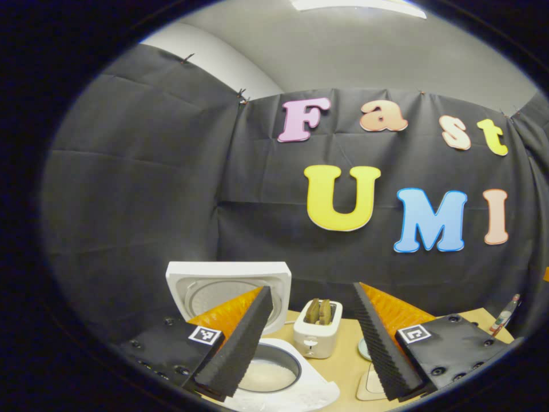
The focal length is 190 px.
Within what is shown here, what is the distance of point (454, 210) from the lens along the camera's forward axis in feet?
1.794

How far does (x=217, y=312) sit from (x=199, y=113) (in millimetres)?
1168

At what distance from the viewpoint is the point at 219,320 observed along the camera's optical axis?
0.093 metres

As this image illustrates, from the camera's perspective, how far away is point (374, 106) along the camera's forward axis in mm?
775

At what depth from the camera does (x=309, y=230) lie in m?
0.864

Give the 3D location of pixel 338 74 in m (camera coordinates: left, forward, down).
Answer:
(-0.749, 1.776, -2.077)

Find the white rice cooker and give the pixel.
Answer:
(286,389)

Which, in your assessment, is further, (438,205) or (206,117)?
(206,117)

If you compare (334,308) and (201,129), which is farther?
(201,129)

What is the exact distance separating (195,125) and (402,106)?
1.199m

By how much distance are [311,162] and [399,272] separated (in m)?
0.768

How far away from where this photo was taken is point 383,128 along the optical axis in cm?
75.3

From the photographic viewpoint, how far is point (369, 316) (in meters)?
0.082

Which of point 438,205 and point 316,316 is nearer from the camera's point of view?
point 316,316

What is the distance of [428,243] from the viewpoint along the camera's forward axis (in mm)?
603

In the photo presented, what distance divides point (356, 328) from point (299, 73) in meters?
3.142

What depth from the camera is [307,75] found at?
6.545 ft

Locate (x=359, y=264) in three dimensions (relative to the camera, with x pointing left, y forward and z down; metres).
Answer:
(-0.389, 0.744, 0.315)
